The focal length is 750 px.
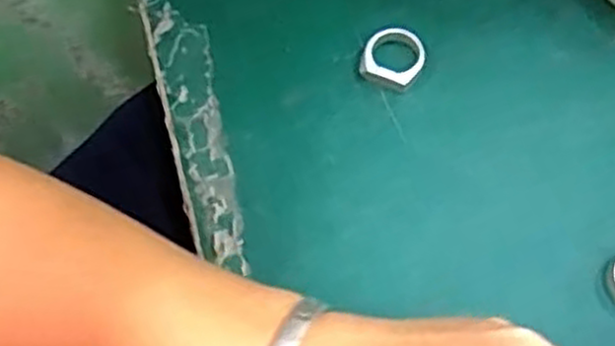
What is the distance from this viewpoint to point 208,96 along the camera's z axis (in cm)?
32.4

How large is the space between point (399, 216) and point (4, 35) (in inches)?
45.03

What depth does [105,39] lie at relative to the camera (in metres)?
1.263

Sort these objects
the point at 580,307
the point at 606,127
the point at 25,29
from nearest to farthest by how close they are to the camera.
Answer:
the point at 580,307 < the point at 606,127 < the point at 25,29

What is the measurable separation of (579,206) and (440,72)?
8.3 centimetres

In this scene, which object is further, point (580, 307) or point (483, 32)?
point (483, 32)

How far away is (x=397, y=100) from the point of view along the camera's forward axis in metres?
0.320

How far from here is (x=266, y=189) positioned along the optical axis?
307 mm

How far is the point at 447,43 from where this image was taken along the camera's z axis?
0.328 metres

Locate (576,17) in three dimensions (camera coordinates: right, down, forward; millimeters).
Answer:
(122, -71, 332)

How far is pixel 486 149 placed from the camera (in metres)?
0.309

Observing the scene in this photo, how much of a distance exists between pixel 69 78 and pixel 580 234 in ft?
3.755

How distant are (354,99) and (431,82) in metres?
0.034

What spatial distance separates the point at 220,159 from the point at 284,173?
0.027 m

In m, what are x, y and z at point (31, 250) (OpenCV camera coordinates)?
(-0.087, 0.025, 0.244)

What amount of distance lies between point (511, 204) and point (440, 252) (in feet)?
0.118

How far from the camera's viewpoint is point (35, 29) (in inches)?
50.10

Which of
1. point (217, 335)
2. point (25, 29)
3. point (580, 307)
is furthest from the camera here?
point (25, 29)

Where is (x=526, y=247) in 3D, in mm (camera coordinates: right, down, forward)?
(86, 29, 286)

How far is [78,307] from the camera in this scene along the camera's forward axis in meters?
0.229

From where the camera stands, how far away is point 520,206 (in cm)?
29.5

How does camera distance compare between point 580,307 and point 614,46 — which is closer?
point 580,307

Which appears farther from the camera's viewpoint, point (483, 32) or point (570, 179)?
point (483, 32)
